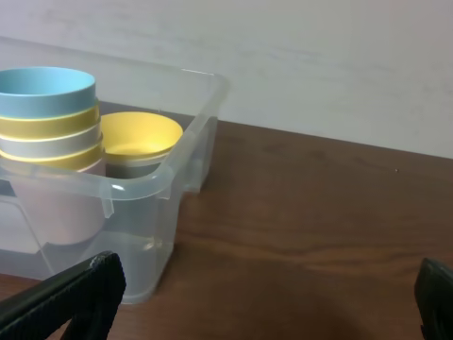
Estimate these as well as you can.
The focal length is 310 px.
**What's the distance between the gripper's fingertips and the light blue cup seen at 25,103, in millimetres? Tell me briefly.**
Straight-line range from the fingertips to the light blue cup seen at 25,103: 207 mm.

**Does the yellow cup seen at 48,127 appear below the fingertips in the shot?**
No.

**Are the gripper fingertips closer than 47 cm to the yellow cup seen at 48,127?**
Yes

